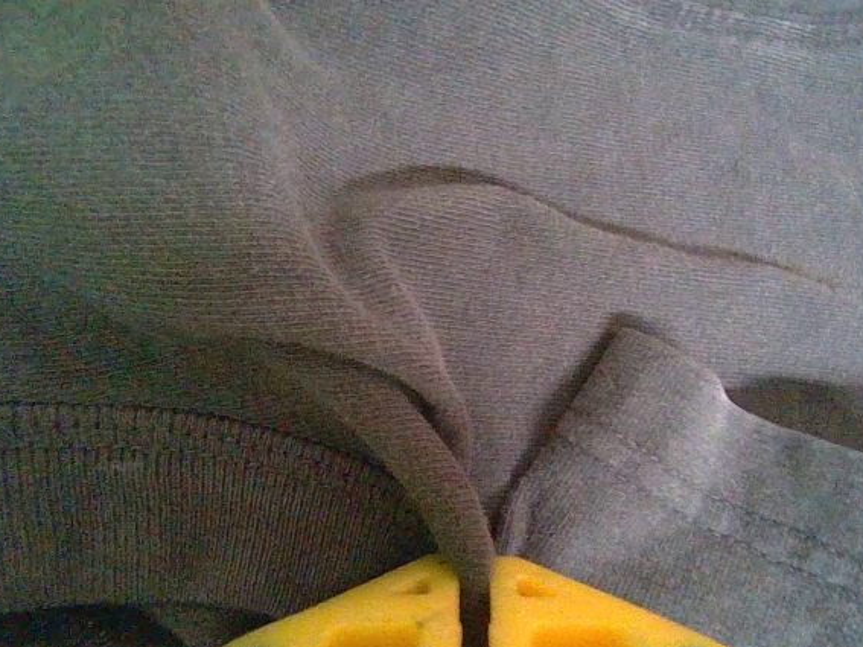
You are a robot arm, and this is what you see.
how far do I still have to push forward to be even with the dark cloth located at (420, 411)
1.7 cm.

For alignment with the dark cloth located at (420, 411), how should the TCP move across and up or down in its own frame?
0.8 cm to the left, then 2.2 cm up.

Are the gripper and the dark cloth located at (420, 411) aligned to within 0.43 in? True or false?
False.

